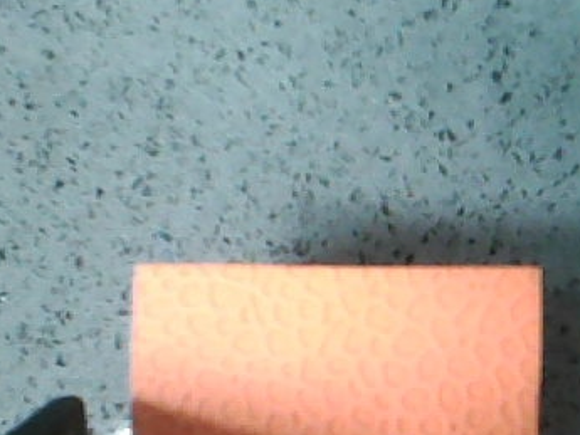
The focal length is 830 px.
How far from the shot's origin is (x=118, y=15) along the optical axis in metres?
0.20

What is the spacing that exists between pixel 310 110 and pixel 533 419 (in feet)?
0.32

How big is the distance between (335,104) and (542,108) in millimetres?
45

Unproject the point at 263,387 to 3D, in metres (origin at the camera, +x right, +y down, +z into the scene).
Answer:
(-0.004, 0.024, 0.118)

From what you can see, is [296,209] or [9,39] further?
[9,39]

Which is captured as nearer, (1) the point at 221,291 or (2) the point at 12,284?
(1) the point at 221,291

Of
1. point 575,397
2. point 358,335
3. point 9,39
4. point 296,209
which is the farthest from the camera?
point 9,39

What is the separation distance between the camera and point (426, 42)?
0.18 metres

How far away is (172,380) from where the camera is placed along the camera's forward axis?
4.78 inches

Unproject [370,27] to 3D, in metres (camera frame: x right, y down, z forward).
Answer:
(0.018, -0.043, 0.187)

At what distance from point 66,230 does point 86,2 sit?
0.06 metres

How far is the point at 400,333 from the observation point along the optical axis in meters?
0.11

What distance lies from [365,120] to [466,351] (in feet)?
0.27

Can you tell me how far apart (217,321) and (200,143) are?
0.261 feet

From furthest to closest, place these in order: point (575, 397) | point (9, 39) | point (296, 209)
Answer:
point (9, 39) → point (296, 209) → point (575, 397)

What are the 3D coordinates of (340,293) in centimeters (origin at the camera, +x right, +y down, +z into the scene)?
(0.7, 1.1, 11.7)

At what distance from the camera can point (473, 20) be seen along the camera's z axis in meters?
0.18

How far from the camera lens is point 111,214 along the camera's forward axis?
0.20 meters

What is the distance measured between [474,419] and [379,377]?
0.046ft

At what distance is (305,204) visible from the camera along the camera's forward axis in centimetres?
18.4

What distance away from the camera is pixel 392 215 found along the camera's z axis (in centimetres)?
17.9

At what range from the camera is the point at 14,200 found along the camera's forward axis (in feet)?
0.66
